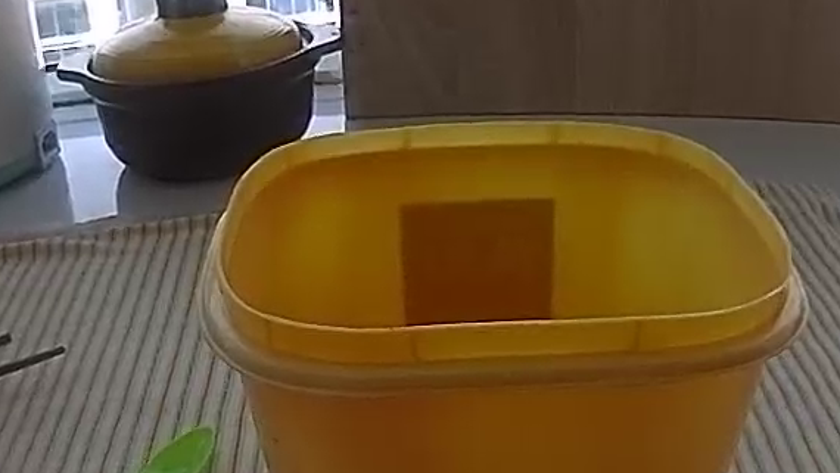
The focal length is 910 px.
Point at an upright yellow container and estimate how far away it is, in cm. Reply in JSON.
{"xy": [495, 464], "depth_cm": 20.2}
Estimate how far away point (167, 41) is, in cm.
56.0
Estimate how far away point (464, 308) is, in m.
0.30
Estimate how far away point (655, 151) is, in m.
0.26
